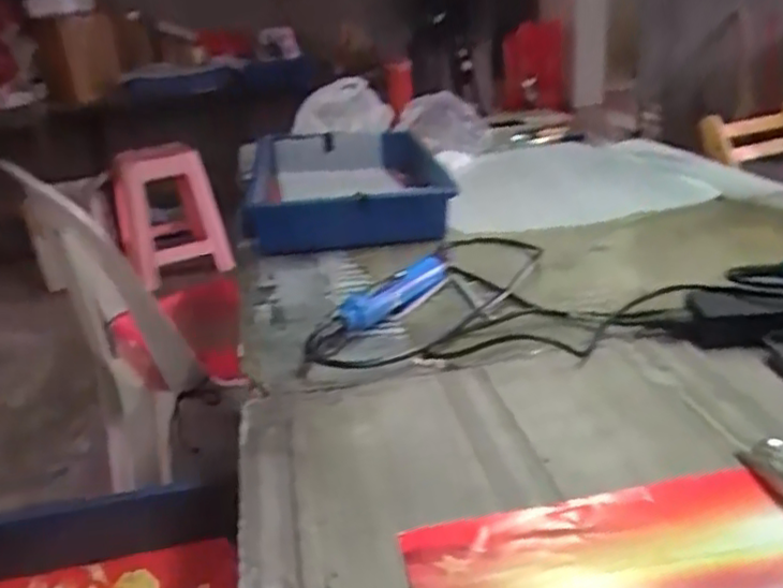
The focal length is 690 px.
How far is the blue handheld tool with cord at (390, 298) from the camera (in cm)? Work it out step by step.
Opposite edges: (335, 318), (446, 261)
Actual span ≈ 13.8 cm
Apparent span = sqrt((446 - 335)^2 + (318 - 261)^2) = 125 px
Depth = focal length * actual span / apparent span = 690 * 13.8 / 125 = 76.2 cm
